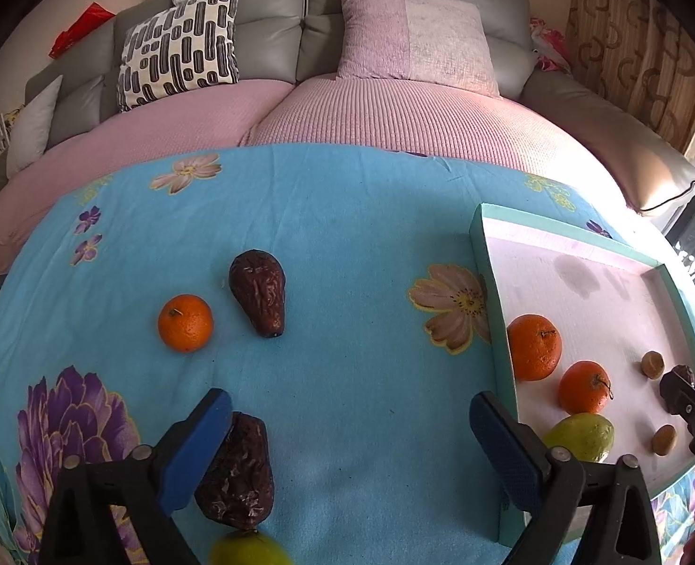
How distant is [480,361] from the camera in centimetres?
15.8

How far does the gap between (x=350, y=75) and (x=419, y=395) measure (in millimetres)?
681

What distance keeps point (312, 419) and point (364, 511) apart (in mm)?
55

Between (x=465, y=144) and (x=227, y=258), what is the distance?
0.359 metres

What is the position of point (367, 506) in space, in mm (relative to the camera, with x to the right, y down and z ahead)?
(9, 105, 106)

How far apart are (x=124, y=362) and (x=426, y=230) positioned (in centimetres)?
24.6

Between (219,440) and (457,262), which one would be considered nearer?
(219,440)

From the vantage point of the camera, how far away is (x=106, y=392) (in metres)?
0.128

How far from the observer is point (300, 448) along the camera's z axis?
0.407ft

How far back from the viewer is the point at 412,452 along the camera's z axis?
0.124 metres

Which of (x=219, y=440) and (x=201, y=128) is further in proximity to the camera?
(x=201, y=128)

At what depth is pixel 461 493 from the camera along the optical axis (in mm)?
109

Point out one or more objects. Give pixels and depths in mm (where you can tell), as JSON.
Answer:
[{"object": "green fruit", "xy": [252, 561]}, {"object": "pink cushion", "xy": [414, 36]}, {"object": "pink cover", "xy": [344, 116], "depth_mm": 387}, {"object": "patterned cushion", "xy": [181, 45]}, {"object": "dark wrinkled fruit", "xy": [259, 300], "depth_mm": 159}]

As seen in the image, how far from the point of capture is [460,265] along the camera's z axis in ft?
0.679

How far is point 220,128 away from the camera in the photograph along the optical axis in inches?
16.04

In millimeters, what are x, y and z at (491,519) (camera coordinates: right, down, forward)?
(76, 121, 98)

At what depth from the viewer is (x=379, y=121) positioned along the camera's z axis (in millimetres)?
377

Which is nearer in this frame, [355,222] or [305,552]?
[305,552]
